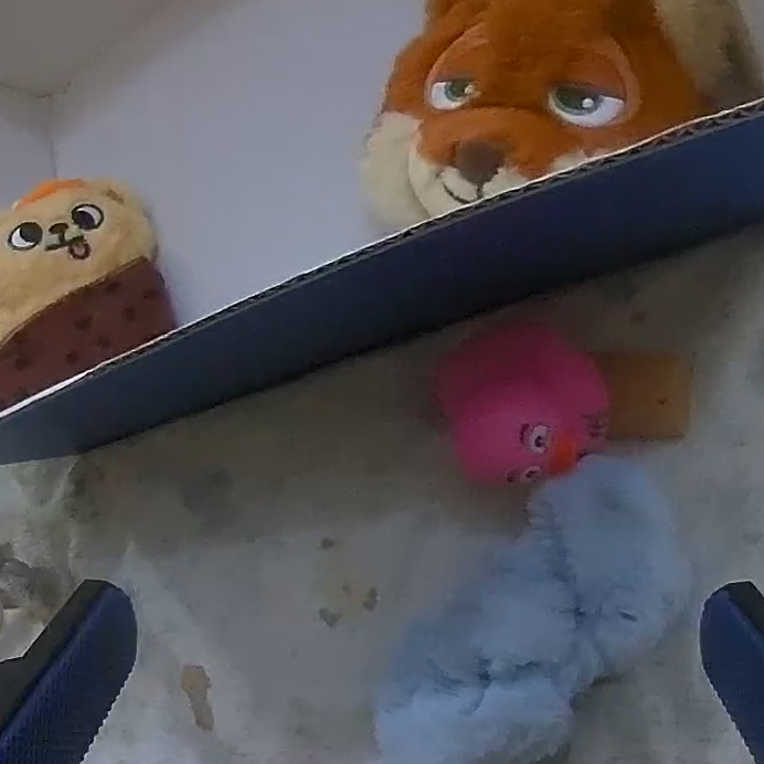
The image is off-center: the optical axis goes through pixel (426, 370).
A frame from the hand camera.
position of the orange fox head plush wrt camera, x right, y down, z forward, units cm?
3.1, -8.6, 16.5
